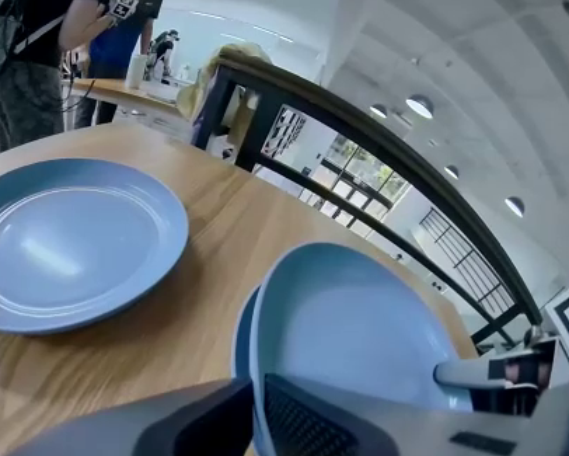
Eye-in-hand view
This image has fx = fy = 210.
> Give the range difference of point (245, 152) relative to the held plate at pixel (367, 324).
431 millimetres
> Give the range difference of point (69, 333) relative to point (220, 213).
-219 millimetres
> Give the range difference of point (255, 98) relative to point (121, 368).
463 millimetres
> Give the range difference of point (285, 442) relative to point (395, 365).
-97 millimetres
